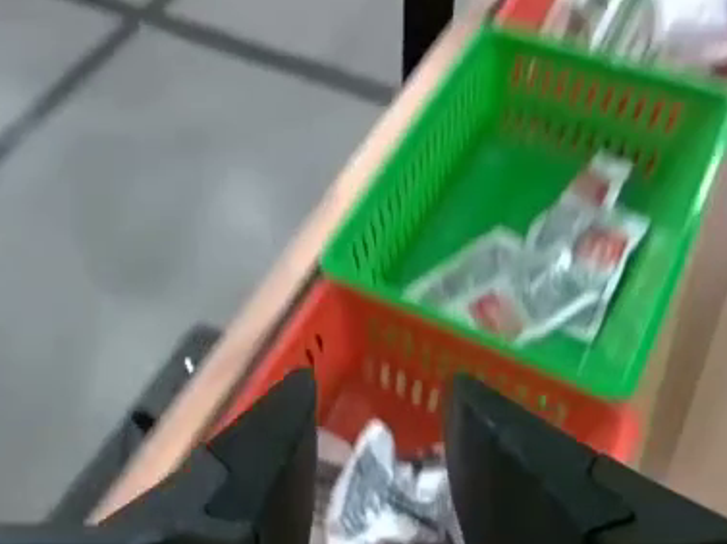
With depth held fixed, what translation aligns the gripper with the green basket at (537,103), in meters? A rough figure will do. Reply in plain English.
That's 0.08 meters right and 0.04 meters up.

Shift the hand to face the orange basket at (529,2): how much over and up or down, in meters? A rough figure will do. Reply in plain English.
I'd say 0.08 meters right and 0.09 meters up.

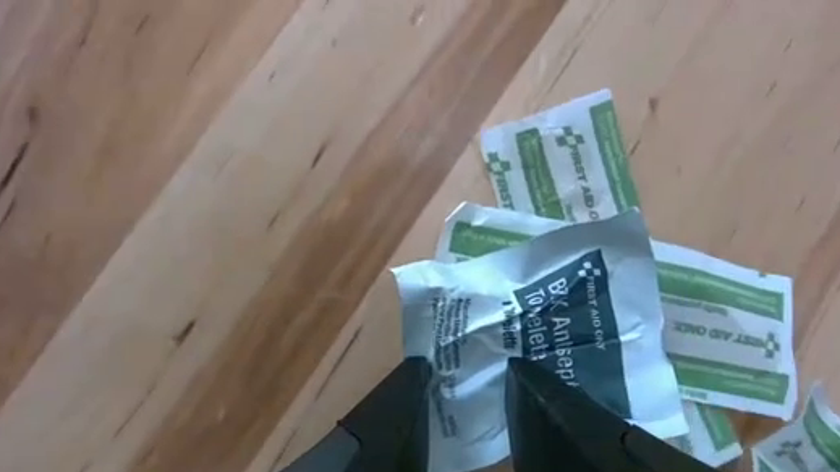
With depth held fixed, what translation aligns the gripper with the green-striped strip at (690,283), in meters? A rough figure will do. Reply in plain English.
That's 0.05 meters right and 0.02 meters up.

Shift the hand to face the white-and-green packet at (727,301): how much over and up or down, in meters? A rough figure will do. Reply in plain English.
I'd say 0.06 meters right and 0.01 meters up.

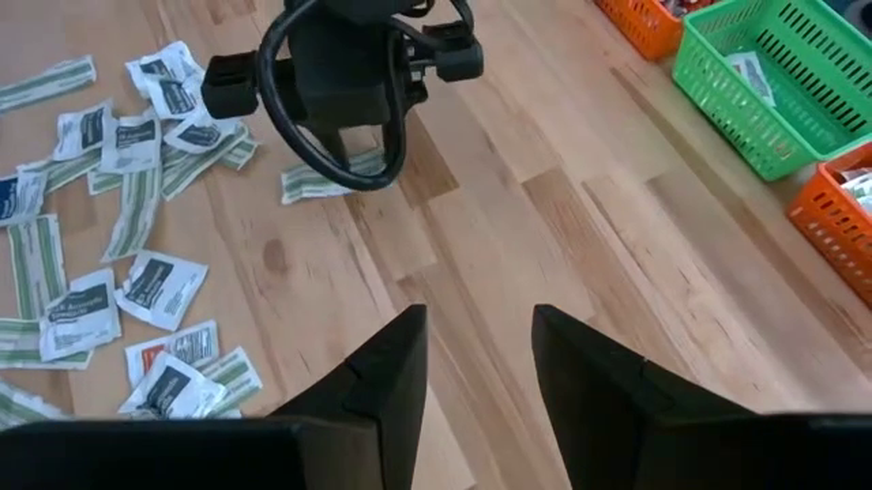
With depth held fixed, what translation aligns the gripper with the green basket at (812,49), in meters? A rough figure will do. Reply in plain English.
That's 0.29 meters right and 0.08 meters up.

